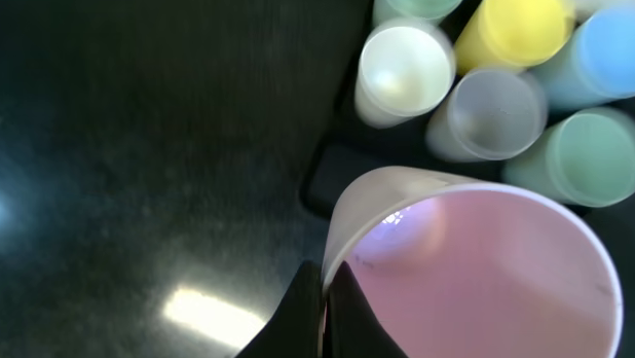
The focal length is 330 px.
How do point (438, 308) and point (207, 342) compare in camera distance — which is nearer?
point (438, 308)

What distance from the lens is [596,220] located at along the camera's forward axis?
36.5 centimetres

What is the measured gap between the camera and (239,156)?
34.0 centimetres

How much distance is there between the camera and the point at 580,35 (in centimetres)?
30.0

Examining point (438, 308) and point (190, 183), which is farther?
point (190, 183)

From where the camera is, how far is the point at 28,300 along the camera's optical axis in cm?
29.7

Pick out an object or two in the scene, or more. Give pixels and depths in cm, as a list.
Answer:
- pale pink plastic cup (478,271): 13.6 cm

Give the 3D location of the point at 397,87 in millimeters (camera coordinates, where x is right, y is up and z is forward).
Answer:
(67, 77, 285)

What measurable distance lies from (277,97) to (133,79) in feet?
0.50

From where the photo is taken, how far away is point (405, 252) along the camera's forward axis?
6.38 inches

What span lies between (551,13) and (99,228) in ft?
1.53

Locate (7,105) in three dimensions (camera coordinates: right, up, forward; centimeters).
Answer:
(-31.3, 7.4, 32.3)

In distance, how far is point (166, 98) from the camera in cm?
34.0

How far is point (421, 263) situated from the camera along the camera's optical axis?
0.16m

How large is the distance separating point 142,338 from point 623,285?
48.5cm

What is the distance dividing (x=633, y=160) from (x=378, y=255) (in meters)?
0.28

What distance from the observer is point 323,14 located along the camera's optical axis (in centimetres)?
37.0

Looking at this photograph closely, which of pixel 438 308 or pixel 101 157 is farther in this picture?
pixel 101 157
